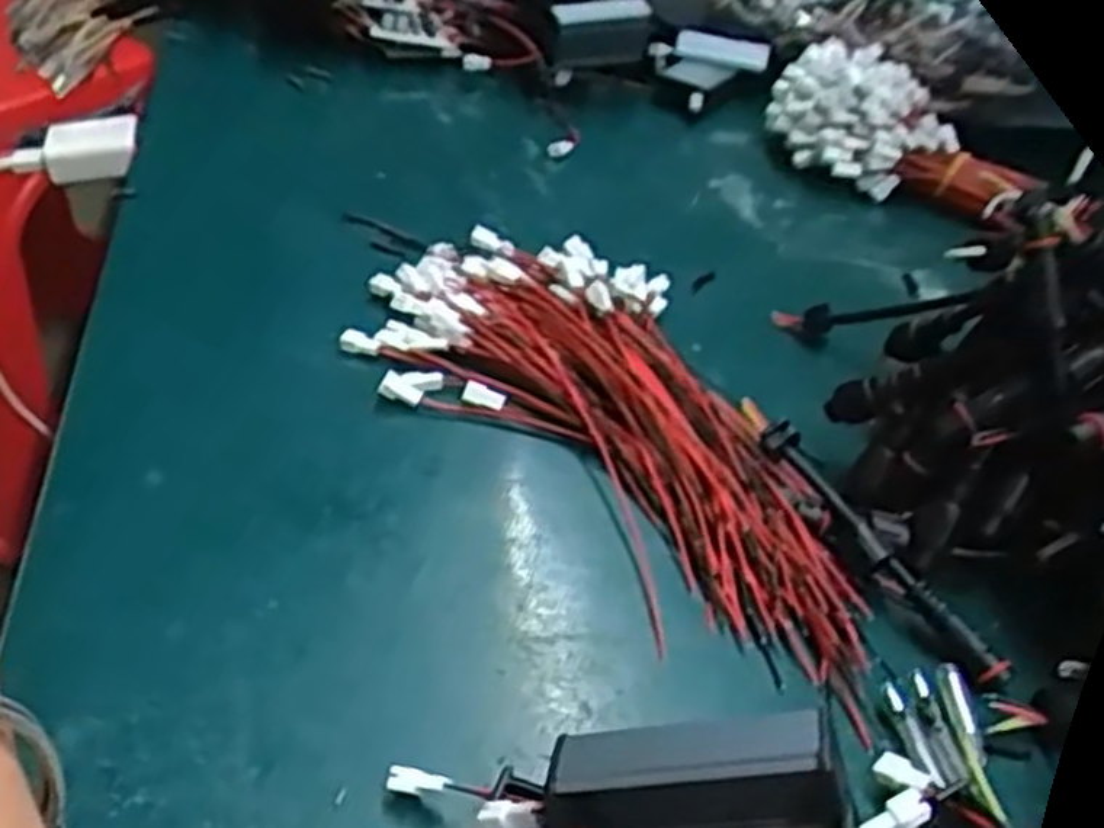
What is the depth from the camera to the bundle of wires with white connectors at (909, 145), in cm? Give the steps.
Opposite edges: (795, 59), (986, 221)
Actual size parallel to the image plane ≈ 11.6 cm
Size in the image = √((986 − 795)² + (221 − 59)²) = 250 px
Focal length ≈ 1130 px
Distance = focal length × actual size ÷ size in the image = 1130 × 11.6 ÷ 250 = 52.4 cm
